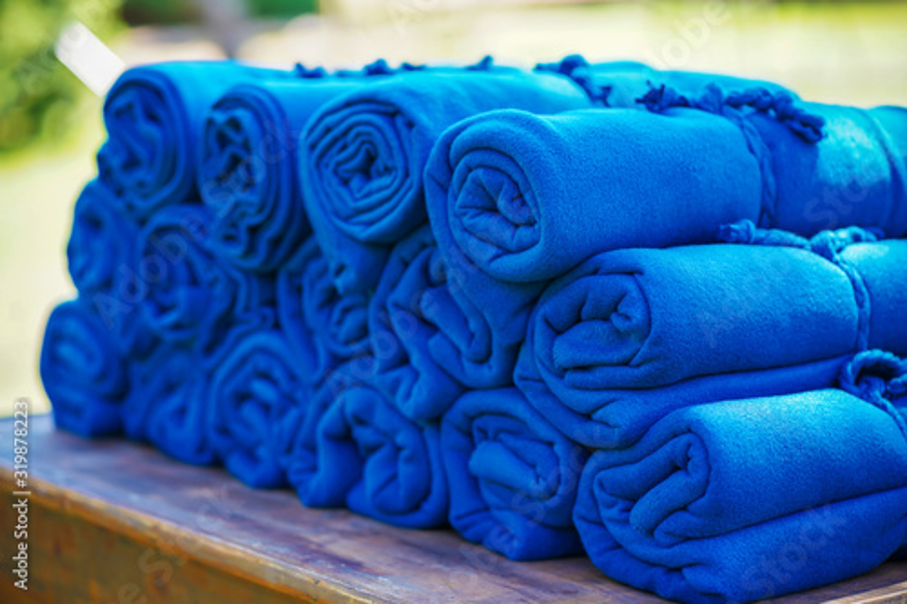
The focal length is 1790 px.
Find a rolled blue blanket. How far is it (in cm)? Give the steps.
Position in the image: (398, 149)
Endpoints: (314, 222), (517, 69)
Apparent span = √((517 − 314)² + (222 − 69)²) = 254 px
True span ≈ 20.0 cm
Distance from the camera = focal length × true span / apparent span = 1790 × 20.0 / 254 = 140.9 cm
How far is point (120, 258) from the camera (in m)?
1.673
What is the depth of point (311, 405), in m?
1.488
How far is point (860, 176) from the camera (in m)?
1.478
